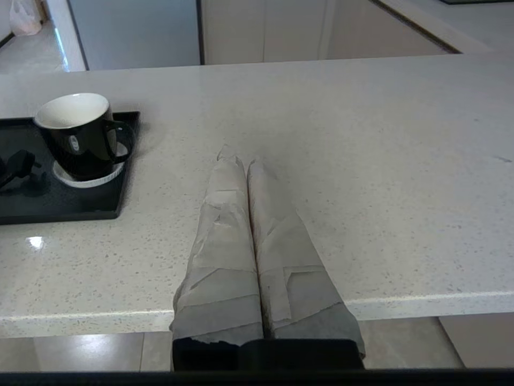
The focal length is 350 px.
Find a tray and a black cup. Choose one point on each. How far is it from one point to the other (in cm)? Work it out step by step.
Tray: pixel (22, 204), depth ≈ 42.4 cm
Black cup: pixel (72, 119), depth ≈ 43.5 cm
Offset across the image ≈ 12.1 cm
Depth offset = 43.5 − 42.4 = 1.1 cm
Distance = √(offset across the image² + depth offset²) = √(12.1² + 1.1²) = 12.1 cm
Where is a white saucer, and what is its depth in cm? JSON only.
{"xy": [67, 180], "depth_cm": 44.6}
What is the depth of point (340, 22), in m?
1.640
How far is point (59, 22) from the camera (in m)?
1.481
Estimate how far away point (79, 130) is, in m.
0.398
